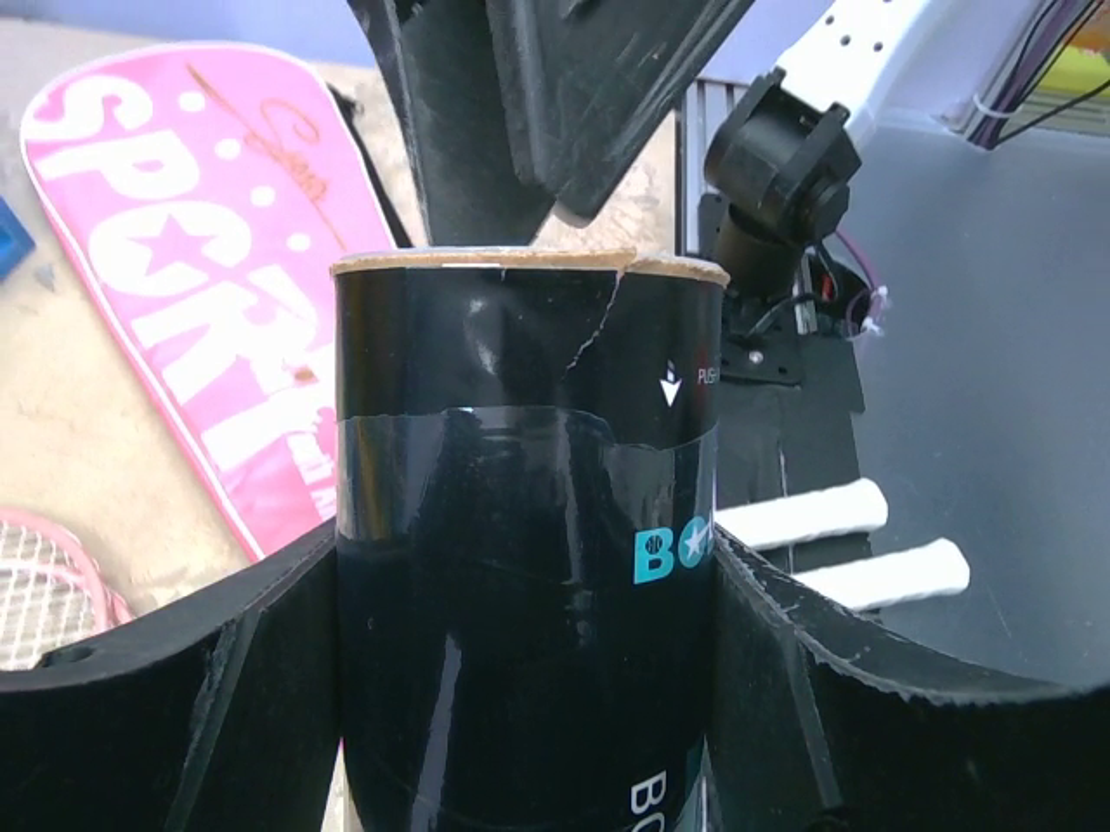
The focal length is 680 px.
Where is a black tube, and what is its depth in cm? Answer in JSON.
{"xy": [529, 411], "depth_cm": 9.0}
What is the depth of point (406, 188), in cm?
56.0
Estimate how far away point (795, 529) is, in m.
0.39
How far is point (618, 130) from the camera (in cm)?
11.1
